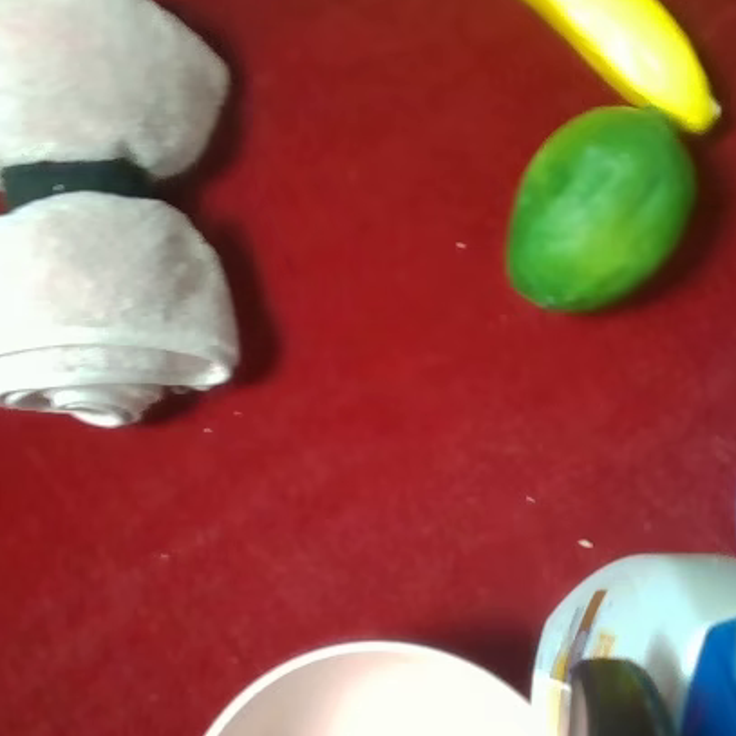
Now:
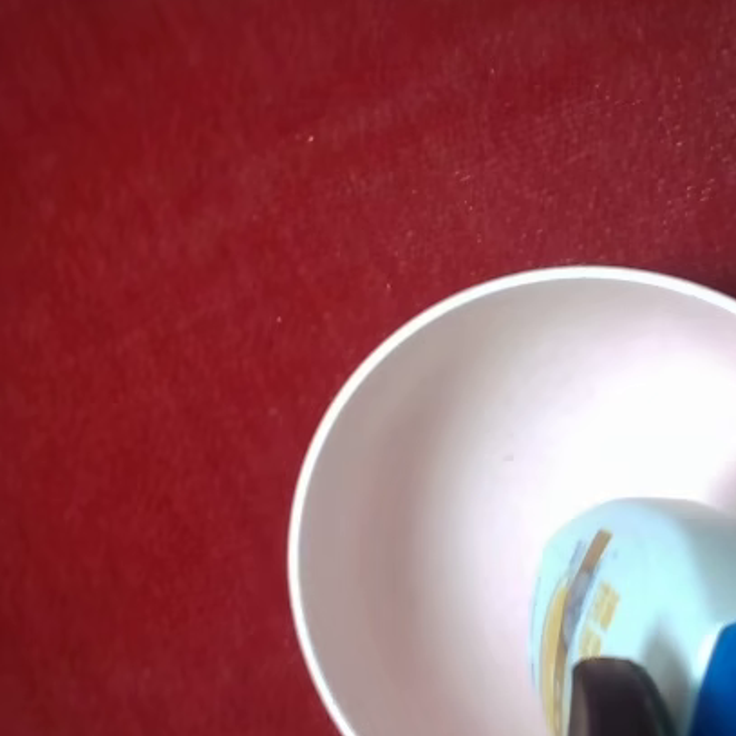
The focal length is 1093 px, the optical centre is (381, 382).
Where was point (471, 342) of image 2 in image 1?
[288, 702]
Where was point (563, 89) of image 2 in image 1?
[339, 499]
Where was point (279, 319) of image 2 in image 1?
[154, 698]
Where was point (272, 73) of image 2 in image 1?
[131, 512]
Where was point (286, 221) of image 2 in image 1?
[152, 620]
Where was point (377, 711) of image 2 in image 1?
out of view
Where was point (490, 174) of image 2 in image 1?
[298, 565]
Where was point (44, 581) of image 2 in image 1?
out of view
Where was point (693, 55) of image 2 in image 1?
[422, 467]
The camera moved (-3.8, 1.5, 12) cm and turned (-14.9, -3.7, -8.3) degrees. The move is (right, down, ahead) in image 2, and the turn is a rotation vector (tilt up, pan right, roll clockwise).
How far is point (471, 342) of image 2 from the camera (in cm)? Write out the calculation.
In image 1: (288, 702)
Lens distortion: small
Corrected for the turn = (288, 702) rotated by (14.9, 3.7, 8.3) degrees = (338, 398)
Shift in x = 338 − 471 = -133 px
Pixels from centre = 338 − 381 = -43 px
Depth = (focal length × move right − pixels from centre × move ahead) / shift = (1093 × (-3.8) − (-43) × 12) / (-133) = (-4153.4 − (-516)) / (-133) = -3637.4 / (-133) = 27.3 cm
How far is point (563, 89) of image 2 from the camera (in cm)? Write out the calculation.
In image 1: (339, 499)
Lens distortion: small
Corrected for the turn = (339, 499) rotated by (14.9, 3.7, 8.3) degrees = (414, 212)
Shift in x = 414 − 563 = -149 px
Pixels from centre = 414 − 381 = 33 px
Depth = (focal length × move right − pixels from centre × move ahead) / shift = (1093 × (-3.8) − 33 × 12) / (-149) = (-4153.4 − 396) / (-149) = -4549.4 / (-149) = 30.5 cm
